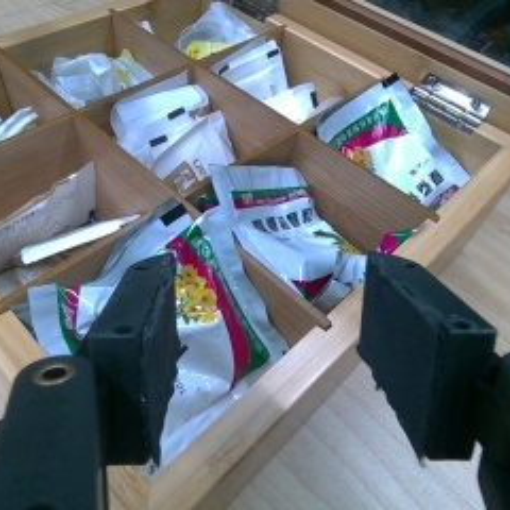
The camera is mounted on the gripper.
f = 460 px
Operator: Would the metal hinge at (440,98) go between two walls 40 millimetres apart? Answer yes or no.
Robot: yes
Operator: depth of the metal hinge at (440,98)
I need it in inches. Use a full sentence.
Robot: The metal hinge at (440,98) has a depth from the camera of 9.1 inches.
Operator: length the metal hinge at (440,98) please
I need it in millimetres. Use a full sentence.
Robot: The physical length of the metal hinge at (440,98) comes to roughly 37 millimetres.
